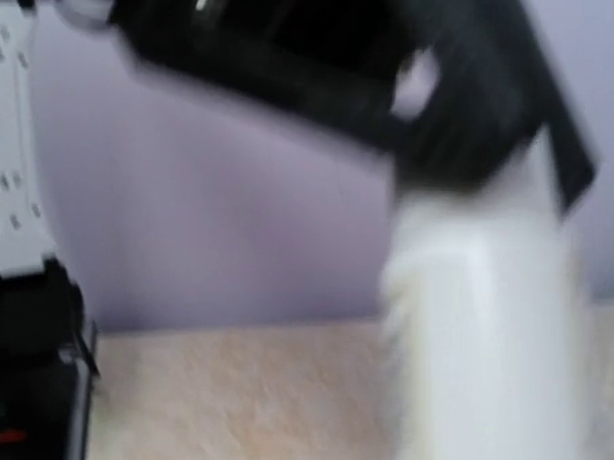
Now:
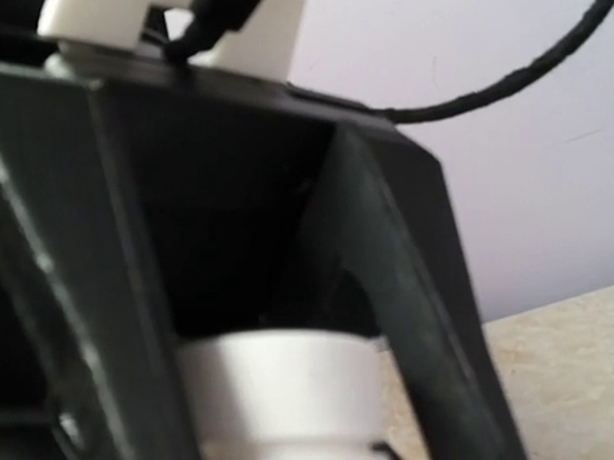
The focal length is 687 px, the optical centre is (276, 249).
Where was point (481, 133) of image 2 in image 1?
hidden
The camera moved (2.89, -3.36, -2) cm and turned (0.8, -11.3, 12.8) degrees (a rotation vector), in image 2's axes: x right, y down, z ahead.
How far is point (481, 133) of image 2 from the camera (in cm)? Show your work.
Same point in image 1: hidden, so can't triangulate
Depth ≈ 76.8 cm
